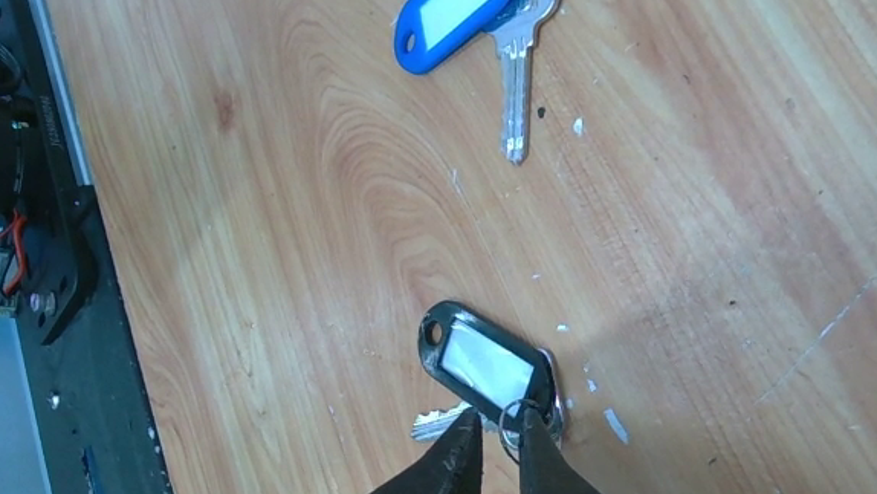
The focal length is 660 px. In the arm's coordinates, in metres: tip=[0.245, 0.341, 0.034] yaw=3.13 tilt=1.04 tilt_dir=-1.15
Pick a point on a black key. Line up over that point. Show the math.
Black key: pixel (488, 366)
Going straight down, the gripper lands at: (540, 419)
Gap right in the image: about -0.014 m
Gap up in the image: about 0.013 m
Image right, in the arm's axes = (cos(yaw), sin(yaw)) = (cos(3.13), sin(3.13)) = (-1.000, 0.012)
Image up, in the arm's axes = (-sin(yaw), cos(yaw)) = (-0.012, -1.000)
Move = gap right * image right + gap up * image up = -0.014 * (-1.000, 0.012) + 0.013 * (-0.012, -1.000) = (0.014, -0.013) m
Goal = tip + move = (0.245, 0.341) + (0.014, -0.013) = (0.259, 0.328) m
Distance to move = sqrt(0.014^2 + (-0.013)^2) = 0.019 m
Lined up to begin with (within 0.02 m)? 0.019 < 0.02, so yes
